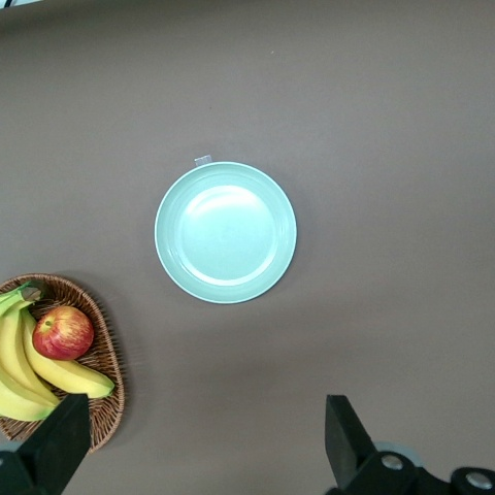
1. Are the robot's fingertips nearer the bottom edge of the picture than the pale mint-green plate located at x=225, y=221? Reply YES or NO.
YES.
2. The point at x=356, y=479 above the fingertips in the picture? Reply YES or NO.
NO.
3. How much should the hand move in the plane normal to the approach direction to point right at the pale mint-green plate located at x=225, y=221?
It's 0.3 centimetres left and 7.0 centimetres up in the gripper's frame.
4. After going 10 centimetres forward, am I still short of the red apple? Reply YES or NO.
YES
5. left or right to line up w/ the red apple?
The answer is left.
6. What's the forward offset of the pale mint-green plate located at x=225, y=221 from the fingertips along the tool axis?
I'd say 41.7 centimetres.
